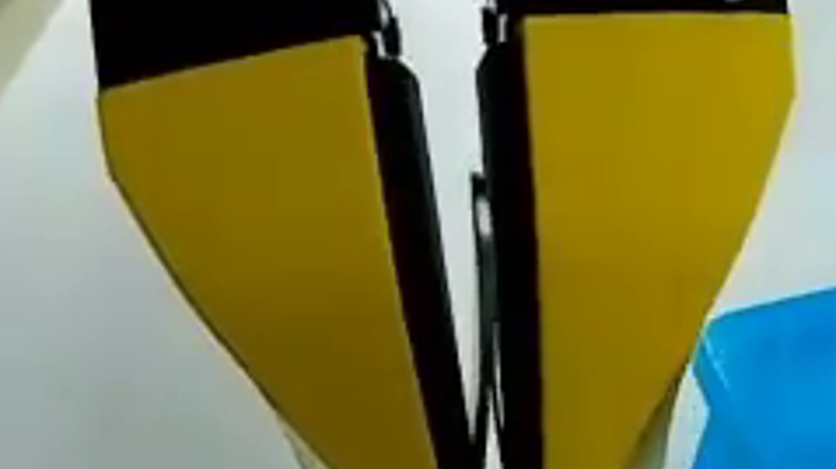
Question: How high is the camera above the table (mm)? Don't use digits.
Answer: one hundred fifty-four millimetres

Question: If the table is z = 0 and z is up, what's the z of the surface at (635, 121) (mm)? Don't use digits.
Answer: one hundred twenty-seven millimetres

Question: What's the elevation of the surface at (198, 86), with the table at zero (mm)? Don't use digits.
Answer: one hundred thirty-one millimetres

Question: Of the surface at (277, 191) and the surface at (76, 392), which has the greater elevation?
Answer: the surface at (277, 191)

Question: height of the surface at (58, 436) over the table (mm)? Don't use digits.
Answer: zero millimetres

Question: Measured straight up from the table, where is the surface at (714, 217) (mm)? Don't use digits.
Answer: one hundred twenty-one millimetres

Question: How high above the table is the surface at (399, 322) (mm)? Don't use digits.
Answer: one hundred fourteen millimetres

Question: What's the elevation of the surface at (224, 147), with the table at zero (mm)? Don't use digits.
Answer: one hundred twenty-seven millimetres

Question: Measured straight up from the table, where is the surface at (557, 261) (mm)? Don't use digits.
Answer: one hundred eighteen millimetres

